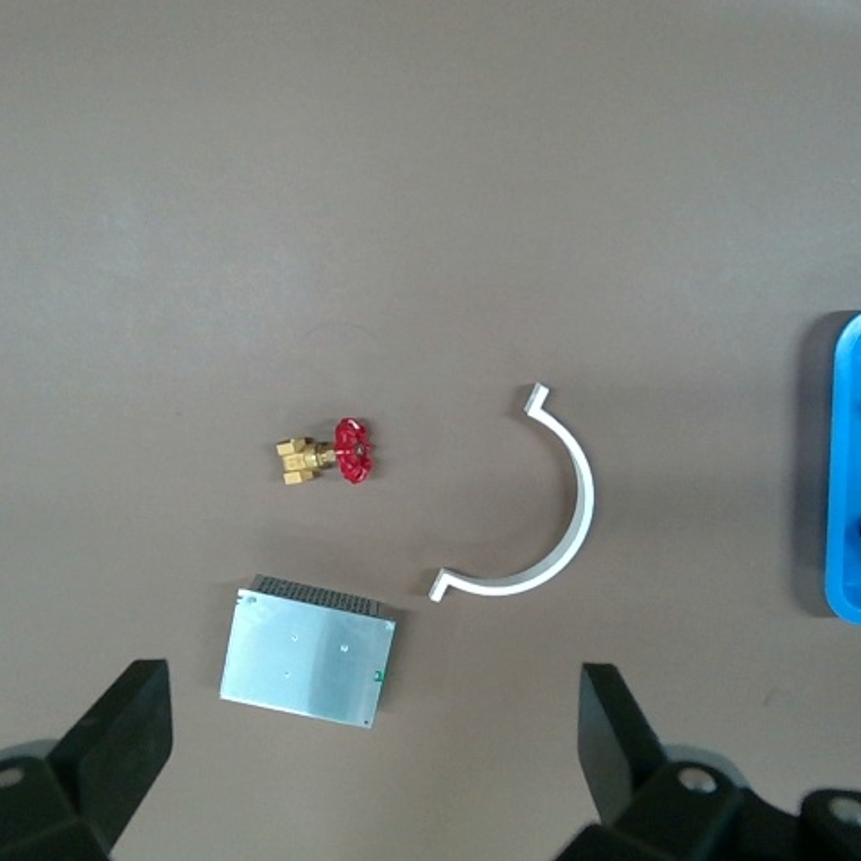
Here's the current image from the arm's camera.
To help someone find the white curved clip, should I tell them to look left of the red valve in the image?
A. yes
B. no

B

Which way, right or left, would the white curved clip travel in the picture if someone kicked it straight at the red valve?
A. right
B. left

B

